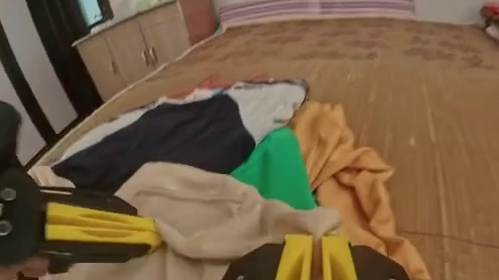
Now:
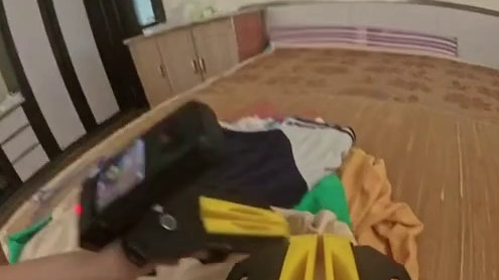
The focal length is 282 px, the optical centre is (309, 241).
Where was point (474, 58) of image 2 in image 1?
[433, 16]
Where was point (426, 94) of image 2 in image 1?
[386, 50]
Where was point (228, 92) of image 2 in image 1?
[178, 74]
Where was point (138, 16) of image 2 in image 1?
[85, 16]
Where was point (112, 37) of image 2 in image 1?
[61, 42]
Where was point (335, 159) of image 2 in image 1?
[285, 111]
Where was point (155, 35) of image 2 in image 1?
[103, 32]
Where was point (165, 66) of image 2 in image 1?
[116, 62]
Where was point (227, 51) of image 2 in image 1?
[177, 37]
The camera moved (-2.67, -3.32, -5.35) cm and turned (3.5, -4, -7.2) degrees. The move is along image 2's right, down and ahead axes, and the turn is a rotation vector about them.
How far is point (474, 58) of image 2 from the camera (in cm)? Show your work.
In image 1: (433, 16)
Lens distortion: too large to triangulate
Depth by eye ≈ 129.3 cm
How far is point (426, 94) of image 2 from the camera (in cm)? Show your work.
In image 1: (386, 50)
Lens distortion: too large to triangulate
Depth by eye ≈ 93.2 cm
